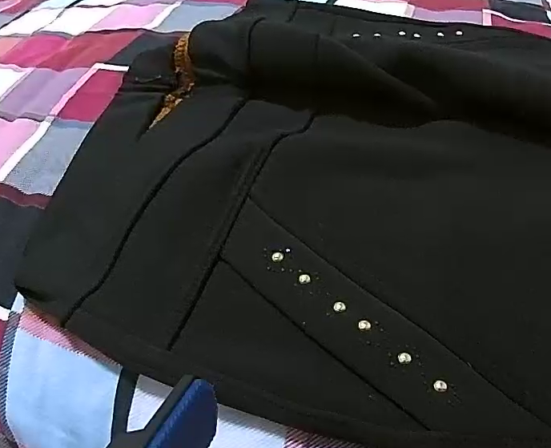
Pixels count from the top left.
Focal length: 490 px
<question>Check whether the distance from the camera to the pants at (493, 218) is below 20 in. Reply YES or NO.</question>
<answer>YES</answer>
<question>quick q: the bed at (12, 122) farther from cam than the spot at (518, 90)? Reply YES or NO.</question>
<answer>YES</answer>
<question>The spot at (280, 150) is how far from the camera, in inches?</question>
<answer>9.4</answer>
